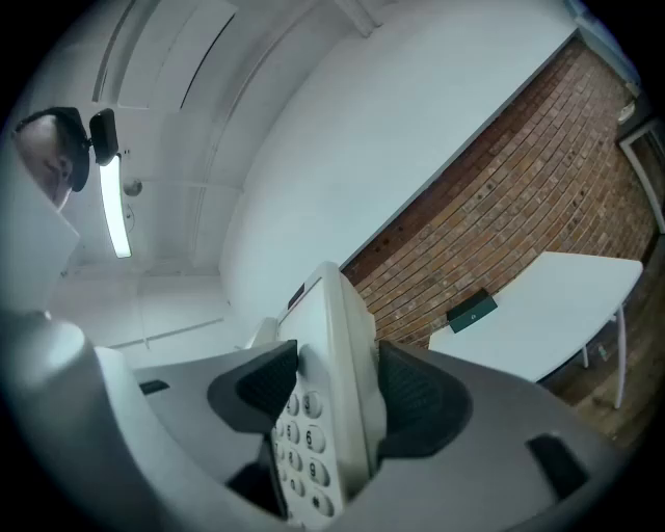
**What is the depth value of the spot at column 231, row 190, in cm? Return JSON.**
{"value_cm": 169.3}

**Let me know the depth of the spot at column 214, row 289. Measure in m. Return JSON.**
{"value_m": 2.350}

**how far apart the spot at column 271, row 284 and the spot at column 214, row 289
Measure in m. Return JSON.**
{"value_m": 1.704}

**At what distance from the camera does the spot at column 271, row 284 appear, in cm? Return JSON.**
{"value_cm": 150.7}

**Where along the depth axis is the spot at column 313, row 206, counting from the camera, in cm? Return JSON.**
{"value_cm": 109.0}

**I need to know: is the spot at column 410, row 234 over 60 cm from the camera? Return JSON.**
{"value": true}

